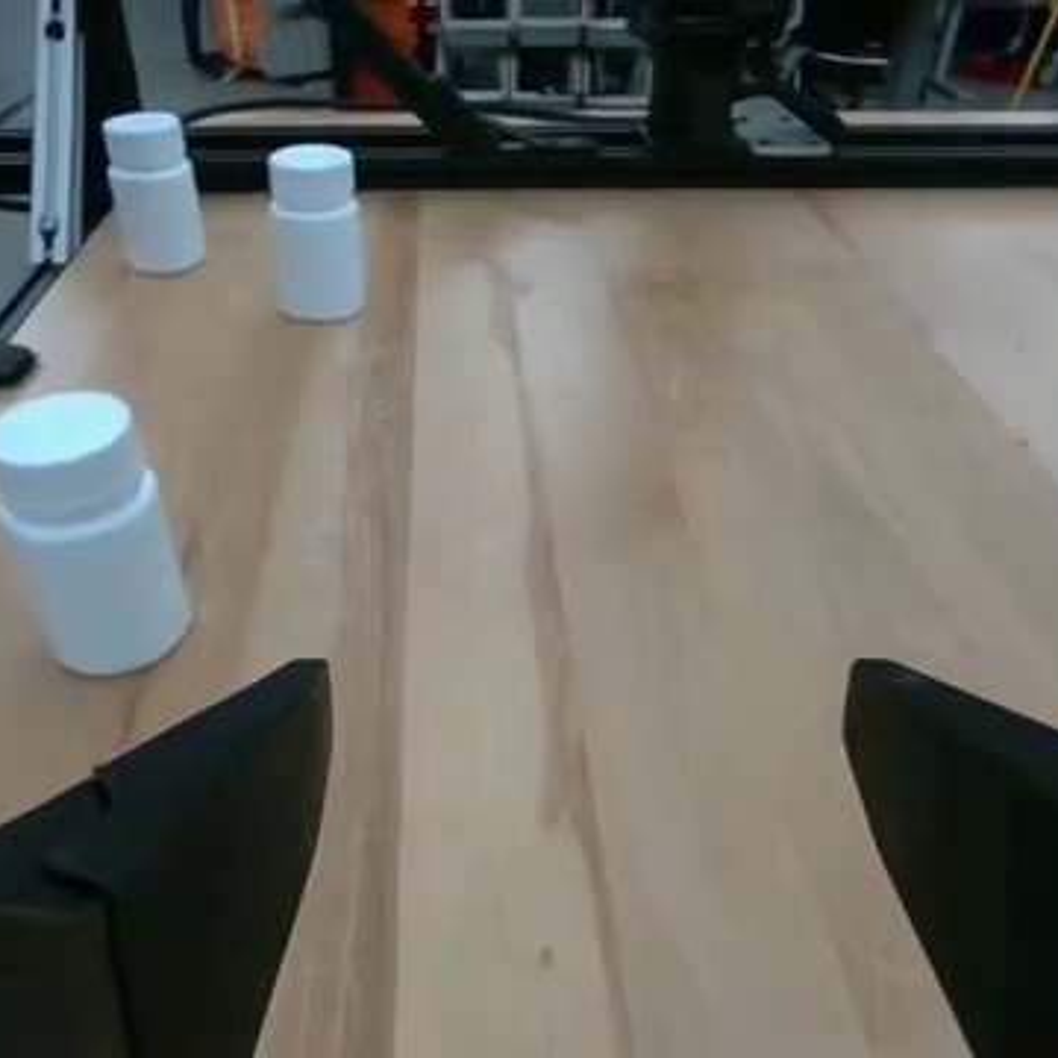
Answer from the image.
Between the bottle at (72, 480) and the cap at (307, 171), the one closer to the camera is the bottle.
